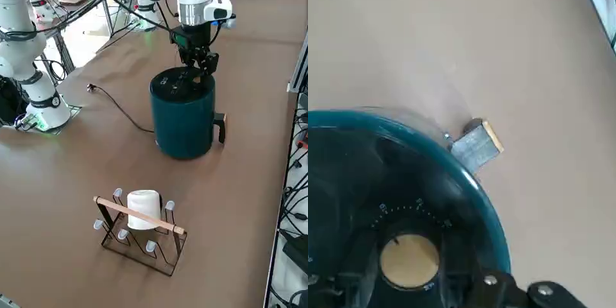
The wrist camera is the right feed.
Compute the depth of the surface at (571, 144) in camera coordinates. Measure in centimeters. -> 45 cm
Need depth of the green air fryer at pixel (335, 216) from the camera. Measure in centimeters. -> 16 cm
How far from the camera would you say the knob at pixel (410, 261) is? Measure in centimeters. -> 15 cm
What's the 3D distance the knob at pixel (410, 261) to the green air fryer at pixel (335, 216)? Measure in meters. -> 0.05 m
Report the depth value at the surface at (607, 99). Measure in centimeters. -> 45 cm
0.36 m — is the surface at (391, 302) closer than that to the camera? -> yes
